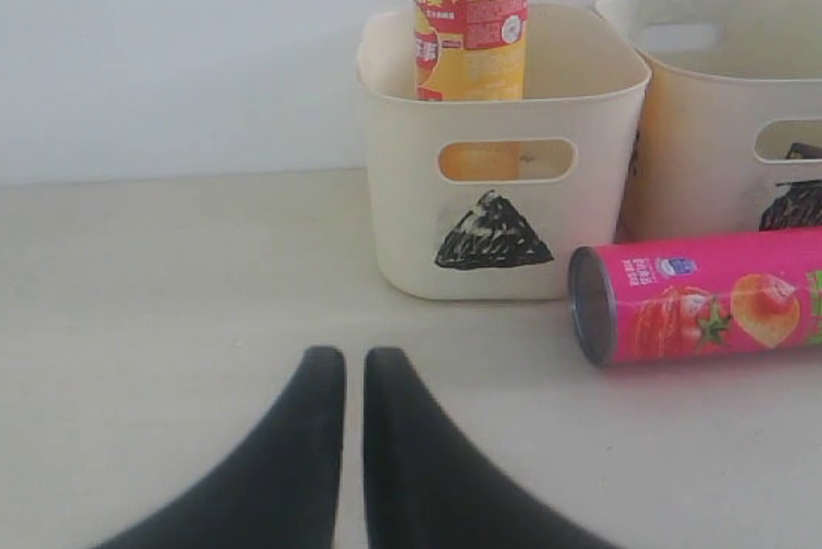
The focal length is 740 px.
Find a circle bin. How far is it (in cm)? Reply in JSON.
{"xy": [493, 232], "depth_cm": 45.6}
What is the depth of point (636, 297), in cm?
39.3
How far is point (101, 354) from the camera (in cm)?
46.0
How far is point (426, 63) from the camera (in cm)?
43.2
